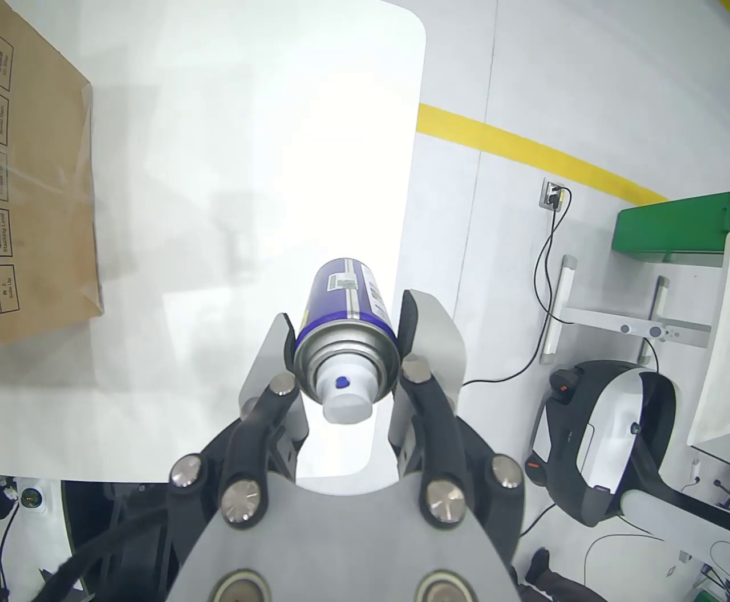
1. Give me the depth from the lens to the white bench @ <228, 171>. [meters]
Roughly 0.295 m.
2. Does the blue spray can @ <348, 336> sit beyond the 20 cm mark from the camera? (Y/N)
N.
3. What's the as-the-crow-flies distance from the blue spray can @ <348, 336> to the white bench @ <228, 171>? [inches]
Roughly 11.3 in.
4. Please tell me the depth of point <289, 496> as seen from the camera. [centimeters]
Roughly 6.1 cm.
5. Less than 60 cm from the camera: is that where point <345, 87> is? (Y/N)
Y.
